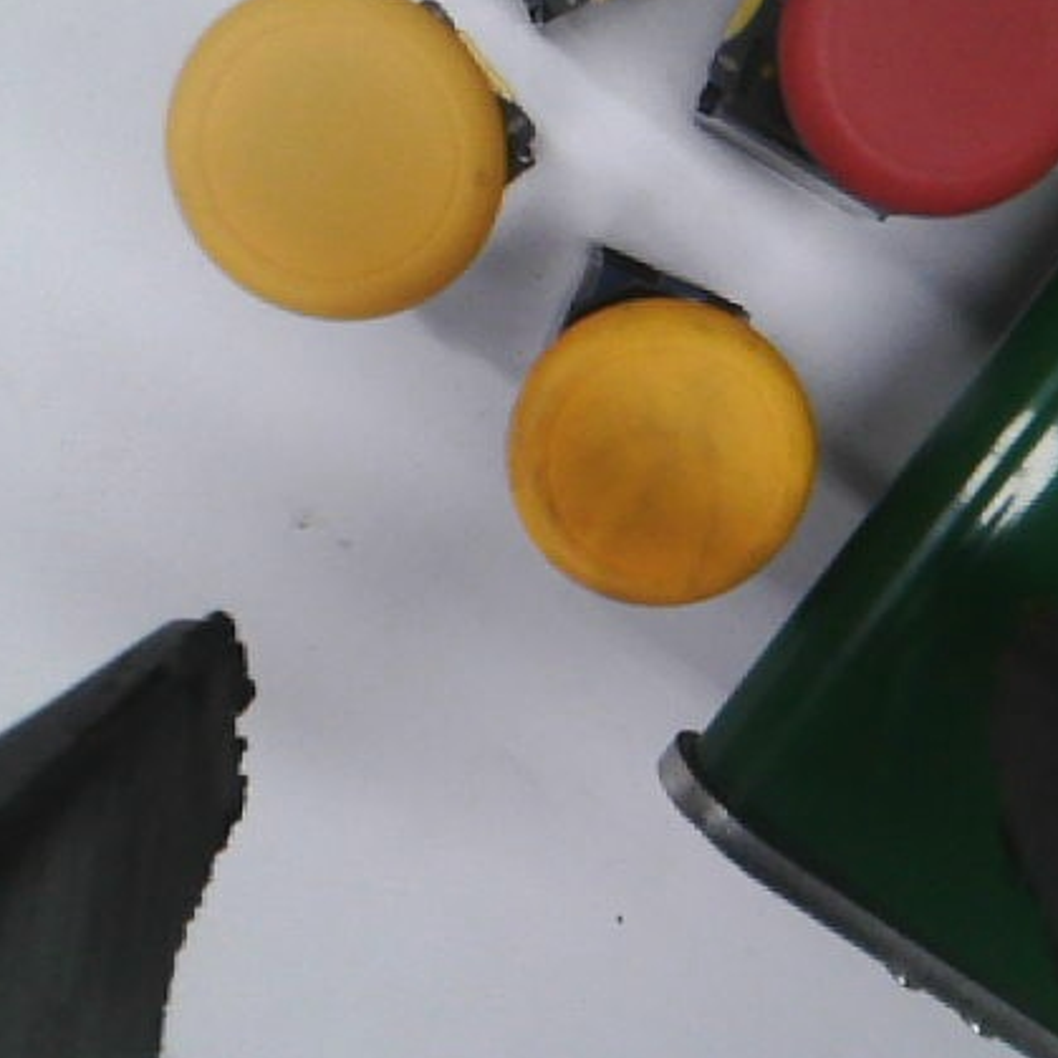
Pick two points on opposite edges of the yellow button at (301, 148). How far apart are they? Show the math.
Actual size ≈ 3.8 cm
Edges: (167, 148), (503, 148)
Size in the image = 503 − 167 = 336 px
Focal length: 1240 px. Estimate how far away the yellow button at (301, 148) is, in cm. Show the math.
Depth = focal length × actual size ÷ size in the image = 1240 × 3.8 ÷ 336 = 14.0 cm
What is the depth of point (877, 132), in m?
0.144
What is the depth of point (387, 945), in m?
0.239
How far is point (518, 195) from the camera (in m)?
0.217
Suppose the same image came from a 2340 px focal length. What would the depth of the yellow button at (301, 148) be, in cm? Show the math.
Depth = focal length × actual size ÷ size in the image = 2340 × 3.8 ÷ 336 = 26.5 cm
